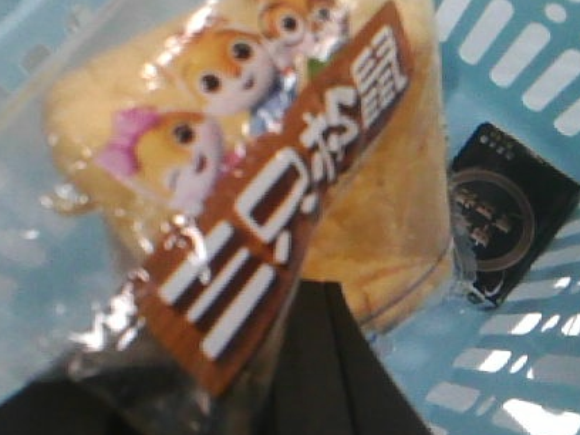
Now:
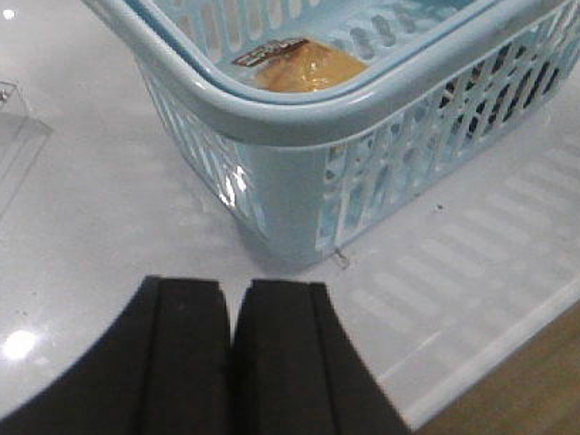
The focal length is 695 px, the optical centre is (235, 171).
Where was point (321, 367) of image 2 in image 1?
on the gripper
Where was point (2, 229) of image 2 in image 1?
out of view
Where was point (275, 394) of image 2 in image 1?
on the gripper
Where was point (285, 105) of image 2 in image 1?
out of view
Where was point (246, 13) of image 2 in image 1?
hidden
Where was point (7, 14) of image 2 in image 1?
out of view
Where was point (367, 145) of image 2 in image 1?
out of view
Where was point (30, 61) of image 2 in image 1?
out of view
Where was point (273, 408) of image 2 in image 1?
on the gripper
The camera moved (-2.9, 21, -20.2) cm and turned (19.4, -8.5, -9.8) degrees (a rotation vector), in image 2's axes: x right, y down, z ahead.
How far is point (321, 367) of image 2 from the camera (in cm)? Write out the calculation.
In image 1: it moves with the camera, so can't triangulate
Estimated depth ≈ 9.0 cm
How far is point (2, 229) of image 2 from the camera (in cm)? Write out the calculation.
In image 1: out of view, so can't triangulate
Estimated depth ≈ 48.4 cm
